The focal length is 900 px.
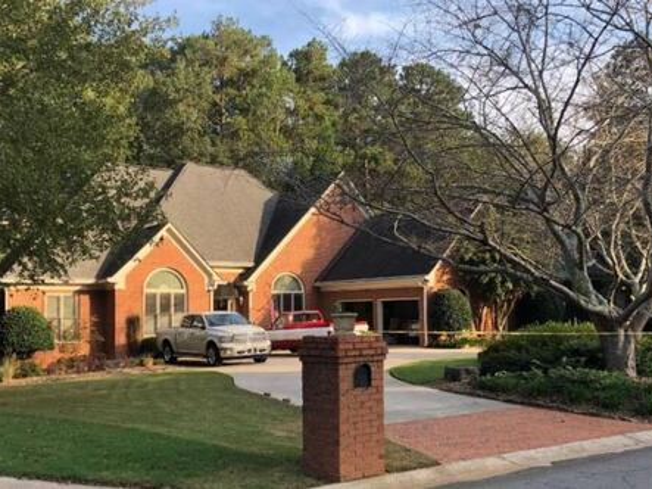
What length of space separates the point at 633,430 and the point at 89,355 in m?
22.4

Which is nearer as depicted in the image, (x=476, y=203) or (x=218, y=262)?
(x=476, y=203)

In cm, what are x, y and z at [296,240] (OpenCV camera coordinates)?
(-129, -16, 3970)

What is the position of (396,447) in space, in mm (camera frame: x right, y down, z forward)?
(902, 2584, 11506)

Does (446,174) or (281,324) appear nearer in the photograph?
(446,174)

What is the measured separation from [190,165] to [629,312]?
26.2 metres

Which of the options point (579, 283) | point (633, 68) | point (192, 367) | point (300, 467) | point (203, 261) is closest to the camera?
point (300, 467)

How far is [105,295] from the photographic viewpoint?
3351 cm

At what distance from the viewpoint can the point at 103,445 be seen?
11399 millimetres

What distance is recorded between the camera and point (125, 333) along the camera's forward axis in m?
33.0

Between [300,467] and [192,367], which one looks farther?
[192,367]

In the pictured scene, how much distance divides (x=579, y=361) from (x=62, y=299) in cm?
2039

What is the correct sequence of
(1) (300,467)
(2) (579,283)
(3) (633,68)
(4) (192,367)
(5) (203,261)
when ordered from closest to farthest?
(1) (300,467) → (3) (633,68) → (2) (579,283) → (4) (192,367) → (5) (203,261)

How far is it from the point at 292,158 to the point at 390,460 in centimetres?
976

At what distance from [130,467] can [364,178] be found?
9.72 metres

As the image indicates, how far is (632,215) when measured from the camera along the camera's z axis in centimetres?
2111

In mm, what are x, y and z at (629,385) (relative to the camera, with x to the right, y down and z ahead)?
(5225, 2423, 15389)

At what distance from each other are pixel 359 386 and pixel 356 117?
24.8 feet

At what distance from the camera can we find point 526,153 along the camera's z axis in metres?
17.4

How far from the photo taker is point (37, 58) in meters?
16.5

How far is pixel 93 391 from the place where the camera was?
19.6m

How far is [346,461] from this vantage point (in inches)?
378

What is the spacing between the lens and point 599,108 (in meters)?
15.6
